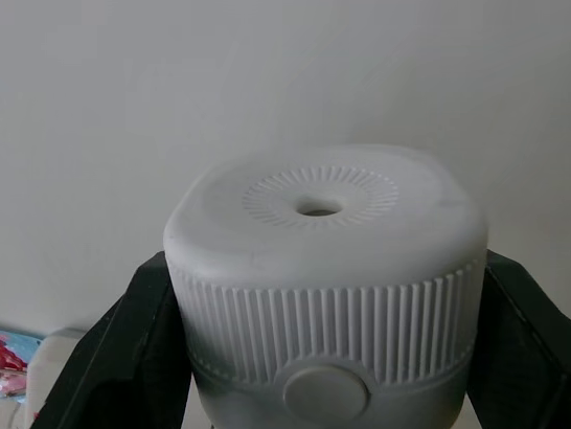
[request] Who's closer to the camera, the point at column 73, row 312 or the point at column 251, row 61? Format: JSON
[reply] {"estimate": "point at column 251, row 61"}
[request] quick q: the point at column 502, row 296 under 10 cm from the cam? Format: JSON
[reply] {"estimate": true}
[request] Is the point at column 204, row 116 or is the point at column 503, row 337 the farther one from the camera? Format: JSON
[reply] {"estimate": "point at column 204, row 116"}
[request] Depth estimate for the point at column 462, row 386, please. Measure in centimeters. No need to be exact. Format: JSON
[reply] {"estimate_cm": 7}
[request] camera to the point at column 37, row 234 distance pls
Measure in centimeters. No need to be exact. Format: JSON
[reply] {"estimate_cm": 20}
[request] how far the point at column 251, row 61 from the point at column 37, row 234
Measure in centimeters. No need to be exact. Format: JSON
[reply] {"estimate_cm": 14}
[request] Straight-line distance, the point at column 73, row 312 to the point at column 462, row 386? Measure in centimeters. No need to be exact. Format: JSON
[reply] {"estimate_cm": 22}
